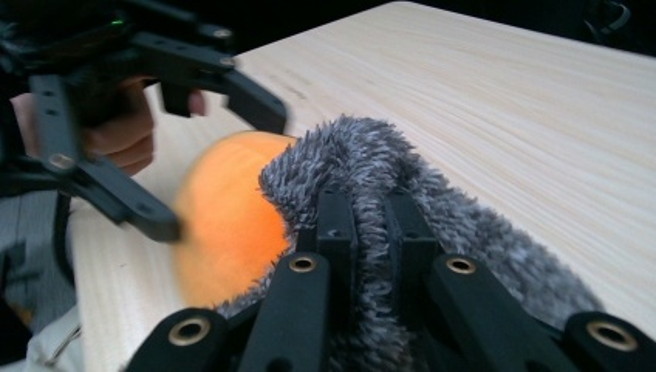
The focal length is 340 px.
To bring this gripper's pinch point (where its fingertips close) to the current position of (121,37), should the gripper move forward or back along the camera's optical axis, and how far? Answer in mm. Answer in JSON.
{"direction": "forward", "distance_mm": 44}

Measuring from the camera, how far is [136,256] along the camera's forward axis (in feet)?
0.833

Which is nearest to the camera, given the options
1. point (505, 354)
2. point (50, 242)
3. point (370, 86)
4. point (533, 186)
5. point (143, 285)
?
point (505, 354)

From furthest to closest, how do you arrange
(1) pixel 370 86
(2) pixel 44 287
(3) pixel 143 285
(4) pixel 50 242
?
(4) pixel 50 242
(2) pixel 44 287
(1) pixel 370 86
(3) pixel 143 285

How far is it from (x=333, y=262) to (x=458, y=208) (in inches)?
2.22

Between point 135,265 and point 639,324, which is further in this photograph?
point 135,265

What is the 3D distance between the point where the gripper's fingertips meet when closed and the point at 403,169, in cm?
2.2

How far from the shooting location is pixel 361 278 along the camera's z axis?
8.2cm

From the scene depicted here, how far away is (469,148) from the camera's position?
30.2 centimetres

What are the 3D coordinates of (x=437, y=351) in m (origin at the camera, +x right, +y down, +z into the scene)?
(0.021, 0.031, 0.063)

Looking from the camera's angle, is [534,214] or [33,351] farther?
[33,351]

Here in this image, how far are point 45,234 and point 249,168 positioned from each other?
155.4 centimetres

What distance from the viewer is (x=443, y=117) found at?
13.42 inches

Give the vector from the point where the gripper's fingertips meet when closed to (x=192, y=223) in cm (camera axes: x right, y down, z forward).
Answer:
(-6.0, 0.8, 1.4)

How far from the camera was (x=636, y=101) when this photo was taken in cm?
32.3

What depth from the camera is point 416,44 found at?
0.480 metres

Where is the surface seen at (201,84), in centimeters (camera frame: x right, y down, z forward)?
(-6.5, -5.2, 17.4)

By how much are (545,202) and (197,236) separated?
242 mm

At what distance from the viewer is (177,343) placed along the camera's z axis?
0.052 meters

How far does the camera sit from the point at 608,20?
4.271 ft

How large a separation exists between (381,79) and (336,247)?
1.229 feet

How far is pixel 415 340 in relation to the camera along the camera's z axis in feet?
0.252

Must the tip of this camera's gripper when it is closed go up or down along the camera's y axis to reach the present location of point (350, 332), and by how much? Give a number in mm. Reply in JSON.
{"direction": "down", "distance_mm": 27}

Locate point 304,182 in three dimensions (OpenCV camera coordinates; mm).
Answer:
(-8, -1, 111)

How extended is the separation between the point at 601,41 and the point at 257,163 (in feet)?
5.766

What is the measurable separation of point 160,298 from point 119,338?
1.22 inches

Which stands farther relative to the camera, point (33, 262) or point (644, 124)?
point (33, 262)
